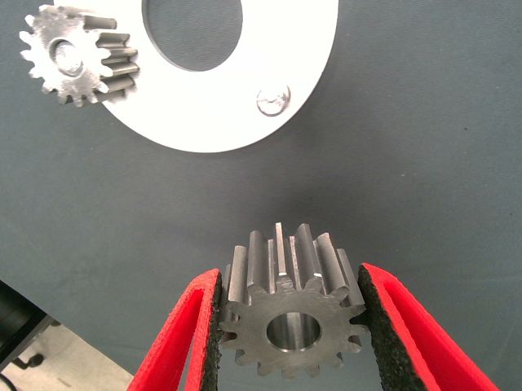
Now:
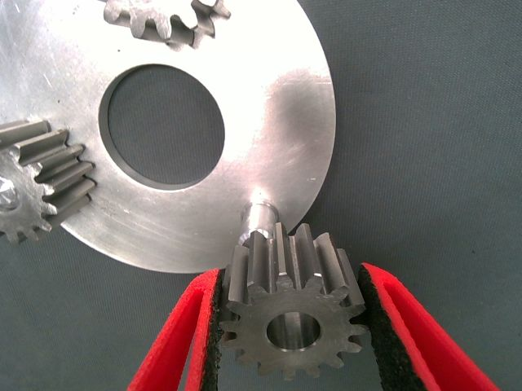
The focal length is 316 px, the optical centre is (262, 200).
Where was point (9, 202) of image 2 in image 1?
[74, 69]
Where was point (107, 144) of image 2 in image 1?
[148, 33]
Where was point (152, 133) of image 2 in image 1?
[183, 25]
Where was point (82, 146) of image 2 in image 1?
[128, 34]
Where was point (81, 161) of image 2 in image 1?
[127, 47]
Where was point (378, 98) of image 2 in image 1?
out of view
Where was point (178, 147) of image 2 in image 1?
[203, 38]
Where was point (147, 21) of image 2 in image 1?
out of view
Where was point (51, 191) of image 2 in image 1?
[107, 54]
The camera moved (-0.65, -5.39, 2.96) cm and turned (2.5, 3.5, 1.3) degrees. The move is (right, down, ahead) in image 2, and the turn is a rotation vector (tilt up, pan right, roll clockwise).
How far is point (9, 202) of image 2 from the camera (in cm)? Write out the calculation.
Match in image 1: (74, 69)
Lens distortion: too large to triangulate
Depth by eye ≈ 10.9 cm
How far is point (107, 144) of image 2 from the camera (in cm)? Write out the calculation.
Match in image 1: (148, 33)
Lens distortion: small
Corrected for the turn = (148, 33) rotated by (-2.5, -3.5, -1.3) degrees = (125, 49)
Parallax in y = 49 − 144 = -95 px
Pixels from centre = 49 − 200 = -151 px
Depth = (focal length × move down − pixels from centre × move ahead) ÷ parallax = (316 × (-5.39) − (-151) × 2.96) ÷ (-95) = (-1703.24 − (-446.96)) ÷ (-95) = -1256.28 ÷ (-95) = 13.2 cm
